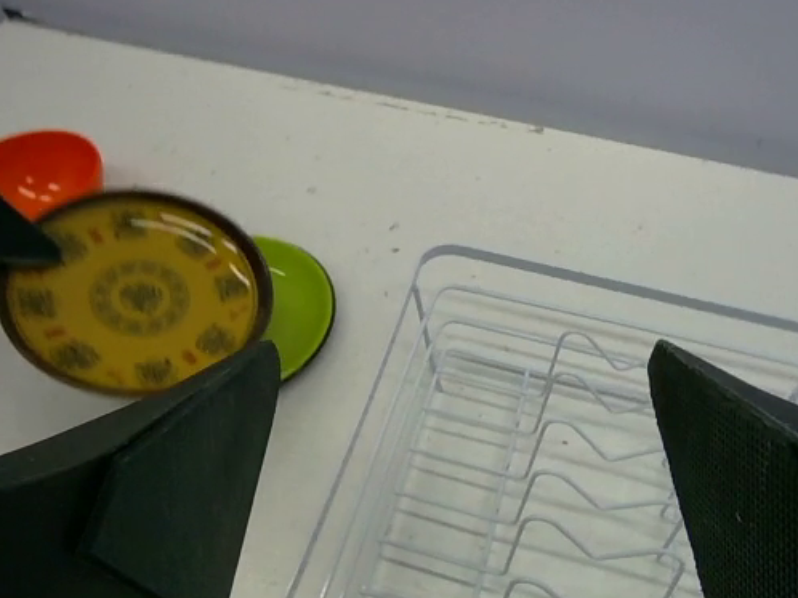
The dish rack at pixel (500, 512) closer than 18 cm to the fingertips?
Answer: No.
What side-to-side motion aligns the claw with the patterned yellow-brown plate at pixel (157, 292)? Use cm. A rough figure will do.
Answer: Left 19 cm.
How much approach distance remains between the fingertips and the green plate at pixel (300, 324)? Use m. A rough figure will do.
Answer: 0.19 m.
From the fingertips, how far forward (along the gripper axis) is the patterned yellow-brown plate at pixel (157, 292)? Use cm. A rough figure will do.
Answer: 16 cm.
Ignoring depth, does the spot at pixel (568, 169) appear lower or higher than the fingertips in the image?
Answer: Higher.
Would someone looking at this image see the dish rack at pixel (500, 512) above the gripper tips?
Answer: No.
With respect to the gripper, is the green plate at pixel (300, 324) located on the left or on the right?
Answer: Left.
